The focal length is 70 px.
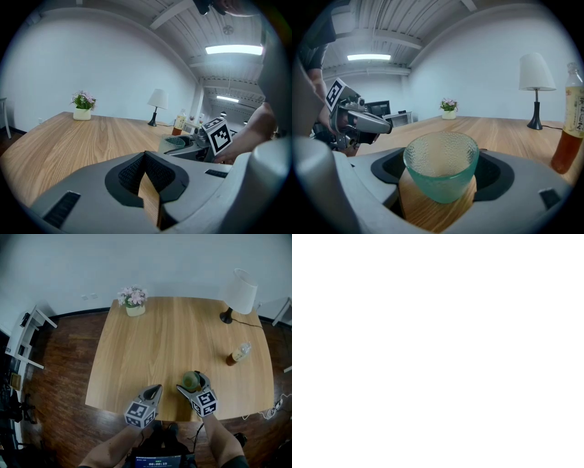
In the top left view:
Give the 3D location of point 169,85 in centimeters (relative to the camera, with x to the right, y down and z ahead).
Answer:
(62.8, -78.8, 167.7)

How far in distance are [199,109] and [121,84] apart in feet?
11.268

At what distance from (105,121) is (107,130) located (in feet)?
0.471

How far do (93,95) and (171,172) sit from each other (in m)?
1.262

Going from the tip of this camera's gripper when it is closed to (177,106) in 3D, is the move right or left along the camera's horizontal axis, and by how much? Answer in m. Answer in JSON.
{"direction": "right", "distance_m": 1.005}

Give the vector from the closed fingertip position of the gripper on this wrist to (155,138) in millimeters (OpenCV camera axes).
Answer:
(48, 87, 291)

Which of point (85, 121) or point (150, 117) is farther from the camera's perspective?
point (150, 117)

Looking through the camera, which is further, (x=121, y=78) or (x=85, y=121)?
(x=121, y=78)

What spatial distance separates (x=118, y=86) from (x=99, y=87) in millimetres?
314

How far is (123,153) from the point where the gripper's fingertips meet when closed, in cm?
16.6

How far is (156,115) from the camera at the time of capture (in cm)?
170.8

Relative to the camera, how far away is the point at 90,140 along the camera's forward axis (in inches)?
8.81

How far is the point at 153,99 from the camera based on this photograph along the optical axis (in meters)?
0.609

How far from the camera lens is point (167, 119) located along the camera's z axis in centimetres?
197.9

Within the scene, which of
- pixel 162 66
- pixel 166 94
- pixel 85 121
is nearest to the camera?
pixel 85 121

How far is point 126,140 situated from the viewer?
31.2cm

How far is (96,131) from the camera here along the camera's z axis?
30.5cm

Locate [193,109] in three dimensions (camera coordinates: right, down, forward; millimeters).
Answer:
(2161, -271, 2691)

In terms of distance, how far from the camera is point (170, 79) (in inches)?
64.76

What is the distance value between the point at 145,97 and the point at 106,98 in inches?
29.64

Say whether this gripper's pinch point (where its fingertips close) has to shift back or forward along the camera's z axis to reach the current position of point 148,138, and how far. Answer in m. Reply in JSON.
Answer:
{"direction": "forward", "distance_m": 0.275}

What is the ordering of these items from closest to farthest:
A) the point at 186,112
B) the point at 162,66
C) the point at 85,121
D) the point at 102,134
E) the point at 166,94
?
the point at 102,134, the point at 85,121, the point at 166,94, the point at 162,66, the point at 186,112

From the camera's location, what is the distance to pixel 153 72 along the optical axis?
1335 millimetres

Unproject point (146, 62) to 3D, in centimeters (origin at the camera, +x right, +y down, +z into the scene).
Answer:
(1.2, -108.0, 119.3)

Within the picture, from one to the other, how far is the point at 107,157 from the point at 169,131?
1.850 feet

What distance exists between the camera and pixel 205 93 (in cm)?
331.0
